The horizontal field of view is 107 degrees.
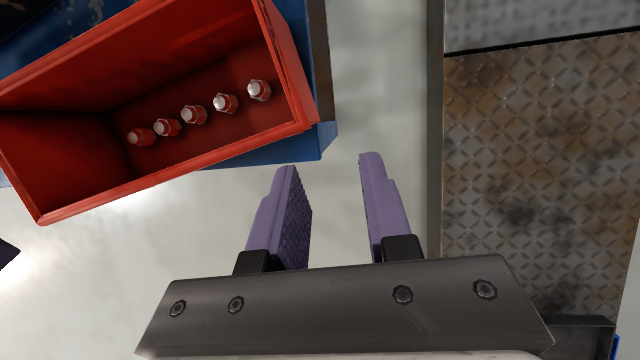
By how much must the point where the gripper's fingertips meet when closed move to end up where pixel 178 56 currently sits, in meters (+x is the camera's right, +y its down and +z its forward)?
(-0.149, -0.127, 0.109)

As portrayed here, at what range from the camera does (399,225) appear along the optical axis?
7.9cm

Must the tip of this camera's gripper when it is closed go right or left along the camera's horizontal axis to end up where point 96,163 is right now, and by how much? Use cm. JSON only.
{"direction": "left", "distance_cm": 27.4}

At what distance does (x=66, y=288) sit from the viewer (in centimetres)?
120.9

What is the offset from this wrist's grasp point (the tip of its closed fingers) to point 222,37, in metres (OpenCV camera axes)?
(-0.102, -0.142, 0.103)

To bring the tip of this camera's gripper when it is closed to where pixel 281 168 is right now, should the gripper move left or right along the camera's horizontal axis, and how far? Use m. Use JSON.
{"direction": "left", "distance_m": 0.026}

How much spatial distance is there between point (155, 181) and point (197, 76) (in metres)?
0.153

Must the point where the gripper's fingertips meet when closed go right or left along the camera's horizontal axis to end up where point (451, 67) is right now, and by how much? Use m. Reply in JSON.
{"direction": "right", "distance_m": 0.318}

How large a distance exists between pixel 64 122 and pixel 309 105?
10.90 inches

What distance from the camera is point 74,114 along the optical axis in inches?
11.00

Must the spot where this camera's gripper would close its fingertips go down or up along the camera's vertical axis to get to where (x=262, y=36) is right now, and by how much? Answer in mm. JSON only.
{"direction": "up", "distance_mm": 160}

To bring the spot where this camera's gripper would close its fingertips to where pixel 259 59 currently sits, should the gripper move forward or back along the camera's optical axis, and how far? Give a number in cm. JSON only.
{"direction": "forward", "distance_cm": 14.1}

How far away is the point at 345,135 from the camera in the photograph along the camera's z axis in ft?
2.766

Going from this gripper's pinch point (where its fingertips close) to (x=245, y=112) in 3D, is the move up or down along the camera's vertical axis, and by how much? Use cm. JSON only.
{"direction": "up", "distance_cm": 8.5}

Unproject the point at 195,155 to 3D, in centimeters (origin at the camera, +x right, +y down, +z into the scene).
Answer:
(-16.2, -3.2, 31.2)

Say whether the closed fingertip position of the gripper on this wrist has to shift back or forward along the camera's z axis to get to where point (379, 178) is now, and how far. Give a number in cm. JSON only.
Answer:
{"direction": "back", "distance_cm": 3.3}

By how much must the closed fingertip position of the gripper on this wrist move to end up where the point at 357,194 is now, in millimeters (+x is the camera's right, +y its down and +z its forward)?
(132, 51, 759)

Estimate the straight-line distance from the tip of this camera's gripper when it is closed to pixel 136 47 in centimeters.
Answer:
20.9

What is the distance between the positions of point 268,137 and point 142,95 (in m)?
0.235

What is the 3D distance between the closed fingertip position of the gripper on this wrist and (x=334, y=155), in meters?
0.742
